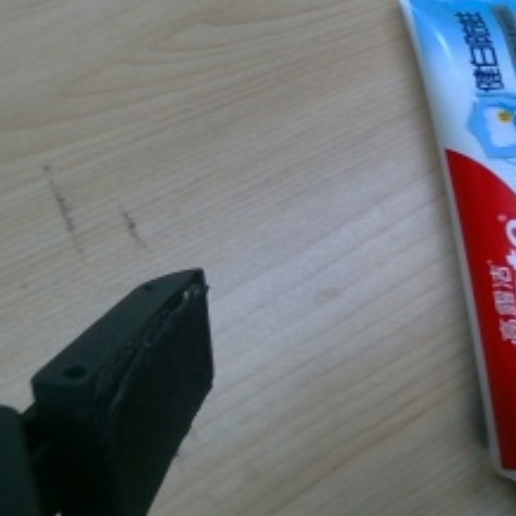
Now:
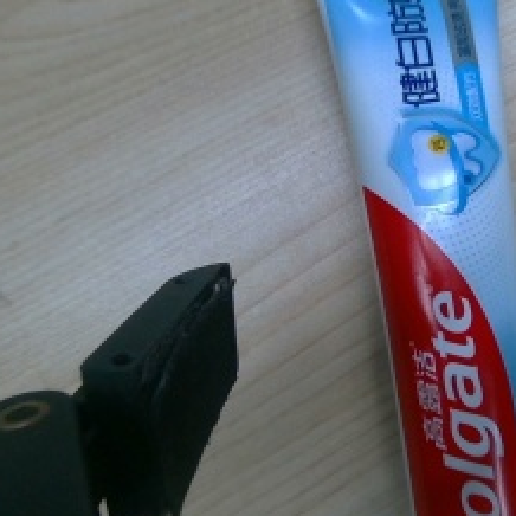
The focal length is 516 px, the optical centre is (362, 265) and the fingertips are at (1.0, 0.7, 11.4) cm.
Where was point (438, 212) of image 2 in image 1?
[507, 162]
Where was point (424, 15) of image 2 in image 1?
[489, 33]
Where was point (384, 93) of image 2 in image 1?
[462, 82]
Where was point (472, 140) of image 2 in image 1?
out of view
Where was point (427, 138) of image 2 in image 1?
[496, 112]
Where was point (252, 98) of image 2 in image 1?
[351, 95]
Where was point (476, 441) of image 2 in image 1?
out of view
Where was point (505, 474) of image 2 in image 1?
out of view
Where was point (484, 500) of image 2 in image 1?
out of view
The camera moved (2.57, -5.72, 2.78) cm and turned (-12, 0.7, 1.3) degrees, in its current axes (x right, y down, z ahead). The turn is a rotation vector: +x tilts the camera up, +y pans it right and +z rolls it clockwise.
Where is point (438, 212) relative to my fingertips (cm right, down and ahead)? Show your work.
In image 1: (507, 162)
Lens distortion: small
Without the rotation = (507, 162) rotated by (12, -0.7, -1.3) degrees = (506, 40)
Disparity in y = 40 - 212 = -172 px
Pixels from centre = 40 - 265 = -225 px
Depth = (focal length × move down - pixels from centre × move ahead) / disparity = (516 × (-5.72) - (-225) × 2.78) / (-172) = (-2951.52 - (-625.5)) / (-172) = -2326.02 / (-172) = 13.5 cm
Right of the camera = (x - centre x) × depth / focal length = (438 - 362) × 13.5 / 516 = 2.0 cm
Down from the camera = (y - centre y) × depth / focal length = (212 - 265) × 13.5 / 516 = -1.4 cm
Offset = (right, down, depth) - fingertips = (2.0, -1.4, 13.5) - (1.0, 0.7, 11.4) = (1.0, -2.1, 2.1) cm
Between the fingers? no
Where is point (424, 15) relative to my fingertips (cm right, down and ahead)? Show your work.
In image 1: (489, 33)
Lens distortion: small
Without the rotation = (489, 33) rotated by (12, -0.7, -1.3) degrees = (491, -115)
Disparity in y = -115 - 15 = -130 px
Pixels from centre = -115 - 265 = -380 px
Depth = (focal length × move down - pixels from centre × move ahead) / disparity = (516 × (-5.72) - (-380) × 2.78) / (-130) = (-2951.52 - (-1056.4)) / (-130) = -1895.12 / (-130) = 14.6 cm
Right of the camera = (x - centre x) × depth / focal length = (424 - 362) × 14.6 / 516 = 1.8 cm
Down from the camera = (y - centre y) × depth / focal length = (15 - 265) × 14.6 / 516 = -7.1 cm
Offset = (right, down, depth) - fingertips = (1.8, -7.1, 14.6) - (1.0, 0.7, 11.4) = (0.8, -7.8, 3.2) cm
Between the fingers? no
